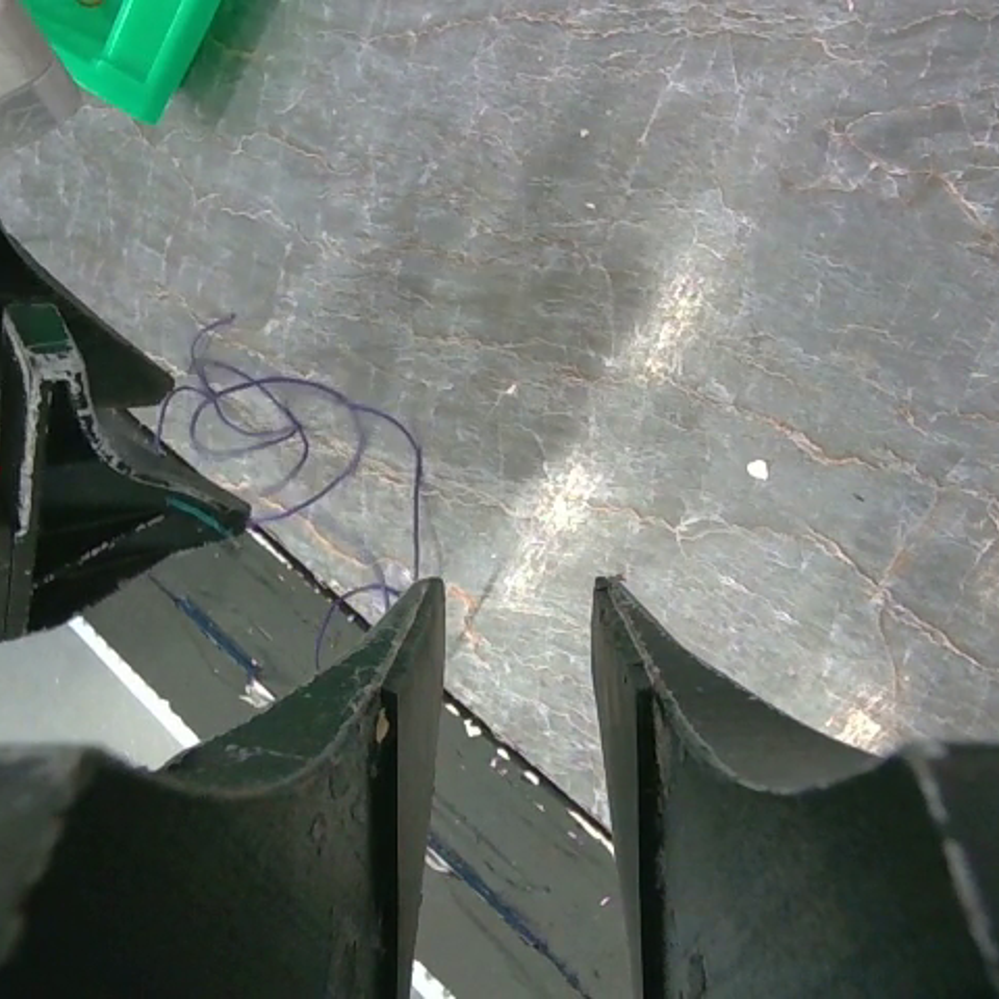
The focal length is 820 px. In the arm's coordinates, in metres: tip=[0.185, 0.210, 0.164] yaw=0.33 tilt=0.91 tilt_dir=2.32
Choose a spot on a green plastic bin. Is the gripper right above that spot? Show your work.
Green plastic bin: pixel (125, 50)
Spot straight below the gripper: (720, 522)
Error right in the image ≈ -0.237 m
Error up in the image ≈ 0.192 m
Image right, in the arm's axes = (cos(yaw), sin(yaw)) = (cos(0.33), sin(0.33)) = (0.946, 0.324)
Image up, in the arm's axes = (-sin(yaw), cos(yaw)) = (-0.324, 0.946)
Move = error right · image right + error up · image up = -0.237 · (0.946, 0.324) + 0.192 · (-0.324, 0.946) = (-0.286, 0.105) m
New position = tip + move = (0.185, 0.210) + (-0.286, 0.105) = (-0.101, 0.315) m
Length of the move = √((-0.286)² + 0.105²) = 0.305 m
Lined up (within 0.02 m)? 0.305 ≥ 0.02, so no
